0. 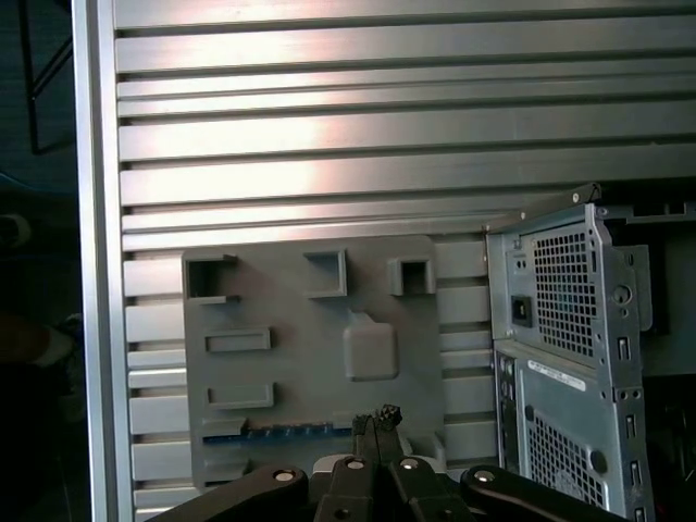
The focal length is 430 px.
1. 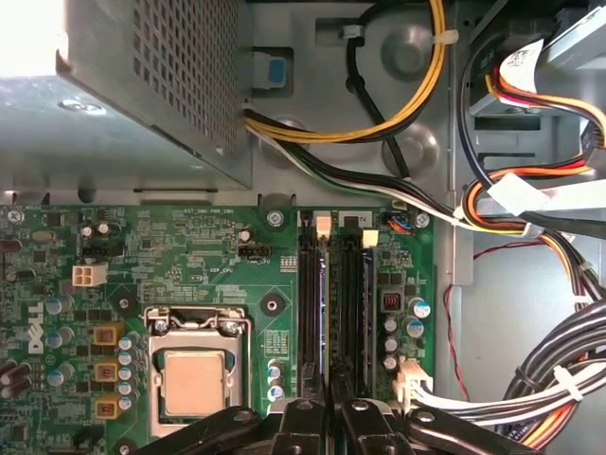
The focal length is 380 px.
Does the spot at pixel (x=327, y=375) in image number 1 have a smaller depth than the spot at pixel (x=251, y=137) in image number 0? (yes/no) yes
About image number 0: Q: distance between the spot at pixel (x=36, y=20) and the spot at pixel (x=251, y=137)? 1251 millimeters
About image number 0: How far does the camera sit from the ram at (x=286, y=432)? 359 millimeters
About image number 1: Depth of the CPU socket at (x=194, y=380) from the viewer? 182 millimeters
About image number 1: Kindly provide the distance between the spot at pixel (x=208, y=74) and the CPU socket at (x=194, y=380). 140 millimeters
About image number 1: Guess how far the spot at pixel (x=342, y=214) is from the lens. 184 millimeters
